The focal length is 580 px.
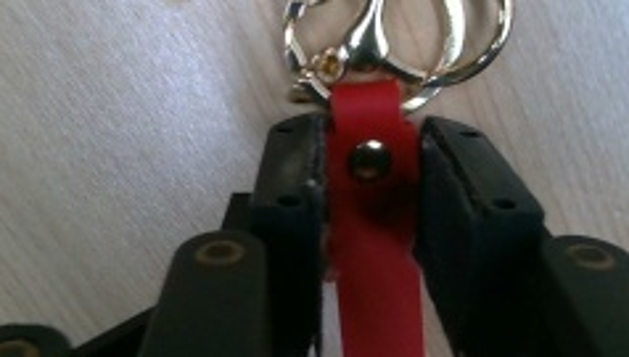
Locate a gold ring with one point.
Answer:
[458,6]

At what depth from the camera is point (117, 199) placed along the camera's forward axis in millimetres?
113

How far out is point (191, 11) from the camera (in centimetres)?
9.7

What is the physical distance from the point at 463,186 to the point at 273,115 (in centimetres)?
4.0

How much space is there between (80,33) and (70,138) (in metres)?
0.020

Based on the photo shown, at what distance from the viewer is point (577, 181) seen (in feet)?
0.361

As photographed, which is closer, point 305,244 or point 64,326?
point 305,244

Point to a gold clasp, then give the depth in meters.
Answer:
(360, 43), 0.099 meters

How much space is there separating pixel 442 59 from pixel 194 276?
5.9 centimetres

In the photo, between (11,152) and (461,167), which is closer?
(461,167)

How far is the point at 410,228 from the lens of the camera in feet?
0.311

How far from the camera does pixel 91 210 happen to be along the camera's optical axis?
11.4cm

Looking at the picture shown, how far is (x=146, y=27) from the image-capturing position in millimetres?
99

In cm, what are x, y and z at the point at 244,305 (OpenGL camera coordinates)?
(-0.7, -1.3, -6.2)

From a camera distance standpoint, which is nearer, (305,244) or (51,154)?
(305,244)

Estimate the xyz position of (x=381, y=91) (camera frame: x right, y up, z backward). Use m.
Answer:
(0.010, 0.014, -0.089)

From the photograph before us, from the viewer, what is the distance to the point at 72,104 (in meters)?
0.105

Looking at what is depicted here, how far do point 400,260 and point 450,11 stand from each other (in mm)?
43

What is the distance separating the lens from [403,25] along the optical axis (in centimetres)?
9.9
